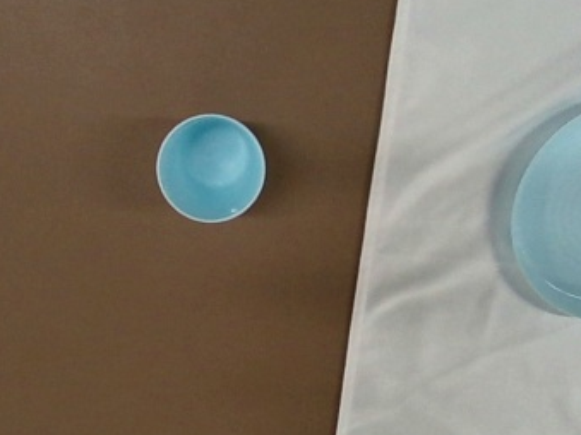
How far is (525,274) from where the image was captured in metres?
0.571

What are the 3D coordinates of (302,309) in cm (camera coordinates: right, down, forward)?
(0.9, 8.1, 58.0)

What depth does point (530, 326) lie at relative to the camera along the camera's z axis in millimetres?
595

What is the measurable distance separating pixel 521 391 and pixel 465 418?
55 millimetres

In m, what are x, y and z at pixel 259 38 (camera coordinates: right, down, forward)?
(-0.026, -0.140, 0.534)

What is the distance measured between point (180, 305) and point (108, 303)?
0.064m

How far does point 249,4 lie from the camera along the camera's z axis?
0.529 metres

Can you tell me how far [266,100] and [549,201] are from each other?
245 mm

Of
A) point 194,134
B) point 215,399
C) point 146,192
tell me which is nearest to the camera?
point 194,134

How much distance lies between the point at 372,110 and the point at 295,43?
8.1cm

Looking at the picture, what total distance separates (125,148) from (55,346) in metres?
0.191

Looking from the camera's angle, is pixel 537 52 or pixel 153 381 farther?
pixel 153 381

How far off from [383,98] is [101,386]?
1.147 ft

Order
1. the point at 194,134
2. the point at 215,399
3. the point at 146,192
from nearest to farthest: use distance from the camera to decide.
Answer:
the point at 194,134
the point at 146,192
the point at 215,399

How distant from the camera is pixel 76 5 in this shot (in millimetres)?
519

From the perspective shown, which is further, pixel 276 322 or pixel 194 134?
pixel 276 322

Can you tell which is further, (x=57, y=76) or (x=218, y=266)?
(x=218, y=266)

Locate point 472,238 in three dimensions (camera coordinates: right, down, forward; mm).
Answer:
(150, 19, 575)

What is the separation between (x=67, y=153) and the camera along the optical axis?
0.541m

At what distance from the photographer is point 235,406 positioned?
1.953 ft

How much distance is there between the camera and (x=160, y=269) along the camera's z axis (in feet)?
1.856

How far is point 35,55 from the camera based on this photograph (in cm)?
52.4

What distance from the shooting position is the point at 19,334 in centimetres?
56.8
